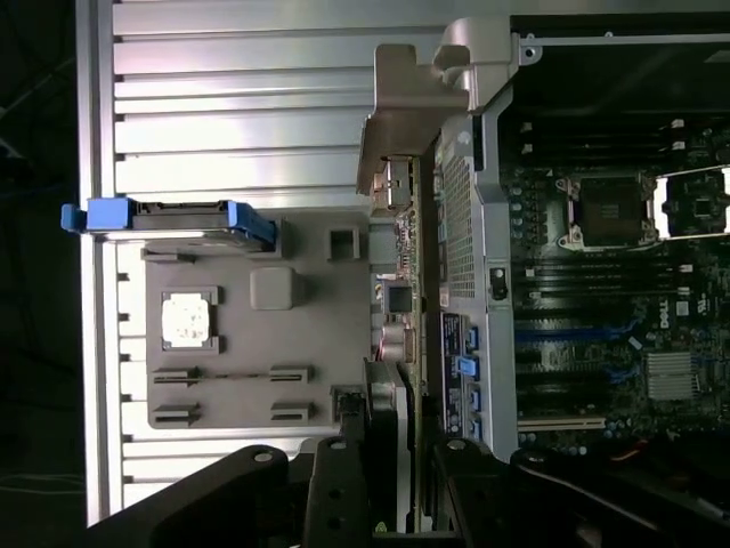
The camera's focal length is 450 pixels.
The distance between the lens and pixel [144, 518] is 78 mm.
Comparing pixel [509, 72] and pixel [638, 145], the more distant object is pixel [638, 145].
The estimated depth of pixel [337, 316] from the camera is 439 mm.
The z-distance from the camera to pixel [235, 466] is 96 mm.
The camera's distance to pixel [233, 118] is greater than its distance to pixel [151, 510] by 368 mm.
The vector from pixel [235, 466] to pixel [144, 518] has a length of 21 mm.
